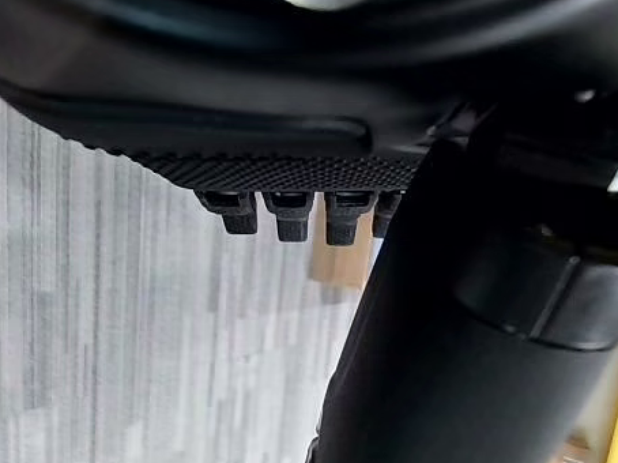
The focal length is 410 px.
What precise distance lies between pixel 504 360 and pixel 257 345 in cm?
108.4

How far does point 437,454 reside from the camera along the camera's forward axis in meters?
0.063

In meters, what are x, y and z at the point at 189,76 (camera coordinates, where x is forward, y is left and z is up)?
(0.054, 0.015, 0.019)

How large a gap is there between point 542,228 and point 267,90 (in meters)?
0.039

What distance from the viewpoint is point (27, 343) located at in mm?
641

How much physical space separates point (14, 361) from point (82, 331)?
0.103 metres

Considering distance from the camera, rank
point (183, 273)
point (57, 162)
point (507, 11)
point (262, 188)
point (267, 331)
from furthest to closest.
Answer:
point (267, 331)
point (183, 273)
point (57, 162)
point (262, 188)
point (507, 11)

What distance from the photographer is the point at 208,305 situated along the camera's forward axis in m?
0.932

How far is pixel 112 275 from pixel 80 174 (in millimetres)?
177

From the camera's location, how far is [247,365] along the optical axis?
41.71 inches

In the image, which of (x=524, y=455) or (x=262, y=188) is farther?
(x=262, y=188)

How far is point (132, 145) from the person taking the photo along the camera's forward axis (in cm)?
6.9

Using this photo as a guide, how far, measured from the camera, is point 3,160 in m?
0.596

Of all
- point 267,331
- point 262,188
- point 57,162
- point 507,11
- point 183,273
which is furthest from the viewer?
point 267,331

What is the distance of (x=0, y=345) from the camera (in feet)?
2.011

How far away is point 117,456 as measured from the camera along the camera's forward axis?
0.786 metres

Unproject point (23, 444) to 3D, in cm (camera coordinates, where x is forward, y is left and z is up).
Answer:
(64.6, 45.1, -33.8)

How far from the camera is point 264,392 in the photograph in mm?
1135

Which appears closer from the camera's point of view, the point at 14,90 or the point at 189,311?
the point at 14,90

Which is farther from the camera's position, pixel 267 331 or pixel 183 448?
pixel 267 331

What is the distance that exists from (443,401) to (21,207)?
709 mm

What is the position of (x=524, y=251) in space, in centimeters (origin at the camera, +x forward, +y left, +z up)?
(5.2, -2.7, -0.3)
